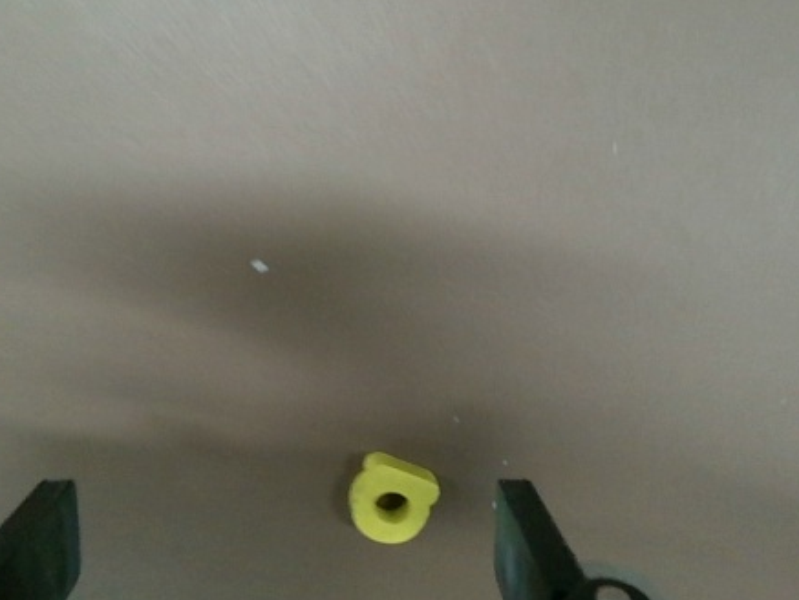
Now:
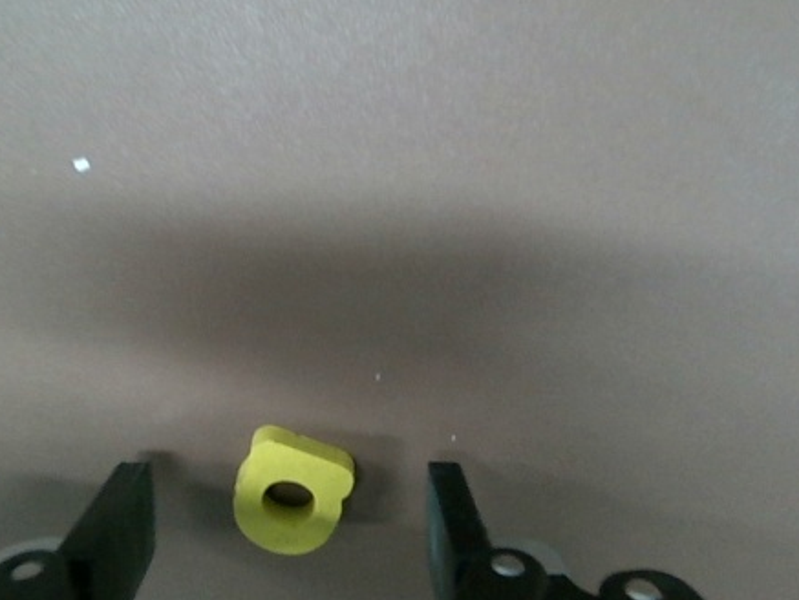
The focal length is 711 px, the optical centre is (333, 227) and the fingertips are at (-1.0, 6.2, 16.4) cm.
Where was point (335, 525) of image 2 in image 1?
[424, 523]
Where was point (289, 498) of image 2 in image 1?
[391, 503]
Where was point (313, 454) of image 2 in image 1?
[411, 473]
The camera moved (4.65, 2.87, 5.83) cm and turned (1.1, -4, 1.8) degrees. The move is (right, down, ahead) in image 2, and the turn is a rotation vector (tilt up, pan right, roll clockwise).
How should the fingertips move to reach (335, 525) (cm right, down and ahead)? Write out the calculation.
In image 1: (424, 523)
Lens distortion: small
Without the rotation = (424, 523) rotated by (-1.1, 4, -1.8) degrees = (486, 539)
Parallax in x = 486 - 335 = 151 px
Pixels from centre = 486 - 333 = 153 px
Depth = (focal length × move right - pixels from centre × move ahead) / parallax = (711 × 4.65 - 153 × 5.83) / 151 = (3306.15 - 891.99) / 151 = 2414.16 / 151 = 16.0 cm
Right of the camera = (x - centre x) × depth / focal length = (335 - 333) × 16.0 / 711 = 0.0 cm
Down from the camera = (y - centre y) × depth / focal length = (525 - 227) × 16.0 / 711 = 6.7 cm
Offset = (right, down, depth) - fingertips = (0.0, 6.7, 16.0) - (-1.0, 6.2, 16.4) = (1.0, 0.5, -0.4) cm
Would closing now pinch that exact spot? yes
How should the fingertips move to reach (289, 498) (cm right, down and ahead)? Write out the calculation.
In image 1: (391, 503)
Lens distortion: small
Without the rotation = (391, 503) rotated by (-1.1, 4, -1.8) degrees = (451, 519)
Parallax in x = 451 - 289 = 162 px
Pixels from centre = 451 - 333 = 118 px
Depth = (focal length × move right - pixels from centre × move ahead) / parallax = (711 × 4.65 - 118 × 5.83) / 162 = (3306.15 - 687.94) / 162 = 2618.21 / 162 = 16.2 cm
Right of the camera = (x - centre x) × depth / focal length = (289 - 333) × 16.2 / 711 = -1.0 cm
Down from the camera = (y - centre y) × depth / focal length = (498 - 227) × 16.2 / 711 = 6.2 cm
Offset = (right, down, depth) - fingertips = (-1.0, 6.2, 16.2) - (-1.0, 6.2, 16.4) = (0.0, 0.0, -0.2) cm
Would closing now pinch that exact spot? yes
